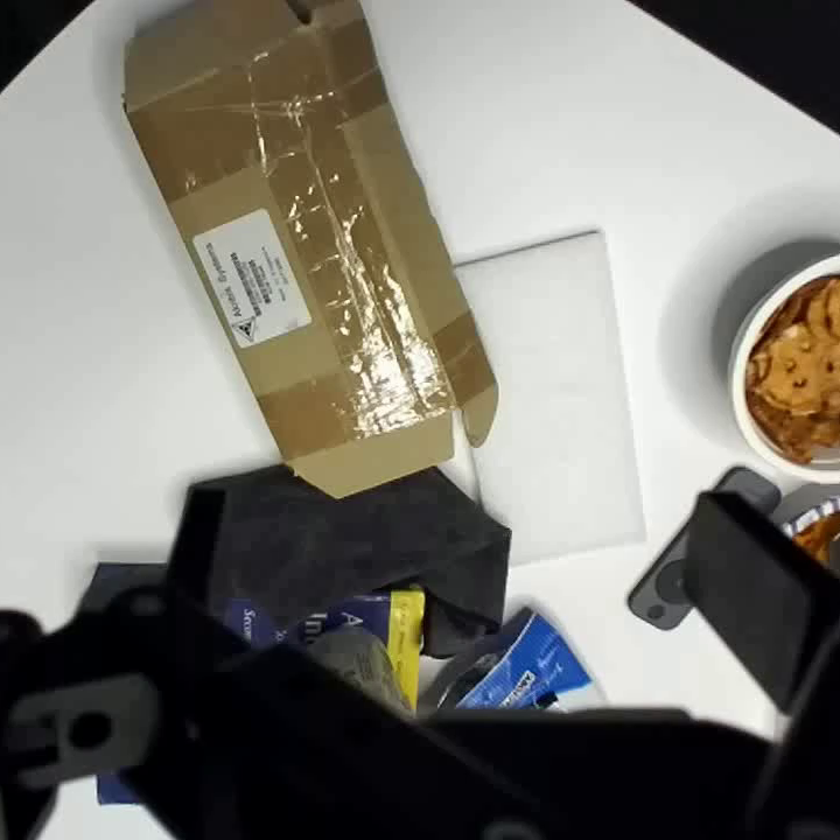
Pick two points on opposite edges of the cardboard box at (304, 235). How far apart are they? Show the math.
Physical size ≈ 14.6 cm
Opposite edges: (199, 274), (423, 193)
Apparent size = √((423 − 199)² + (274 − 193)²) = 238 px
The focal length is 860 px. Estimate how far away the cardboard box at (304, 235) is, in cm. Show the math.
Depth = focal length × physical size ÷ apparent size = 860 × 14.6 ÷ 238 = 52.8 cm
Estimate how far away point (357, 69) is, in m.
0.49
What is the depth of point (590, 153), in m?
0.56
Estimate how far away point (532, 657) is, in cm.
64.2
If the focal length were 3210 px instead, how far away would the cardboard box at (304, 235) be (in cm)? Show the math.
Depth = focal length × physical size ÷ apparent size = 3210 × 14.6 ÷ 238 = 196.9 cm
